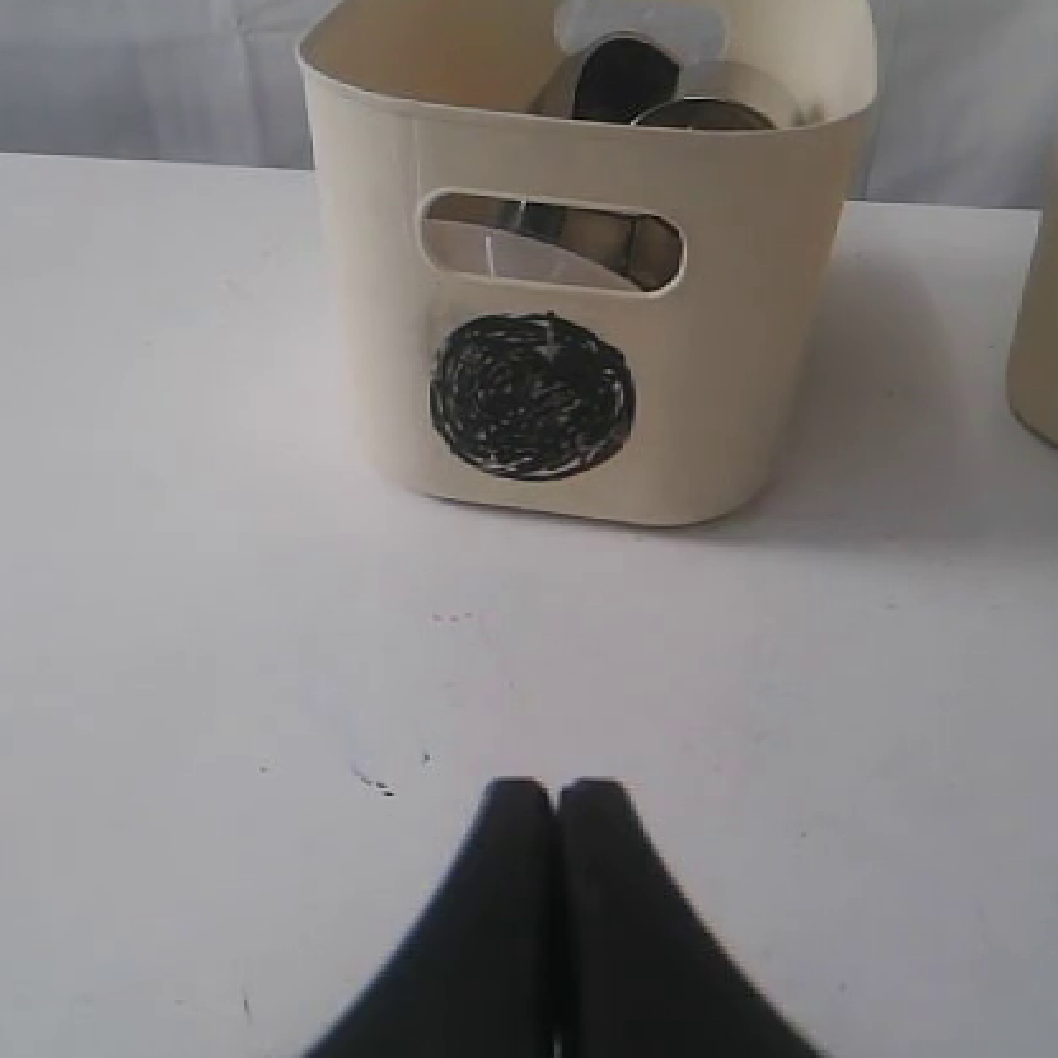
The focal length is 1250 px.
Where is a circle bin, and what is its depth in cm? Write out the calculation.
Location: (746, 443)
Edge pixels: (331, 255), (830, 255)
Size in the image = 830 - 331 = 499 px
Physical size ≈ 15.5 cm
Distance from the camera = focal length * physical size / size in the image = 1250 * 15.5 / 499 = 38.8 cm
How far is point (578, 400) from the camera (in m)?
0.401
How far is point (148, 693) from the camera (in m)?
0.359
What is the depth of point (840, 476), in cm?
47.0
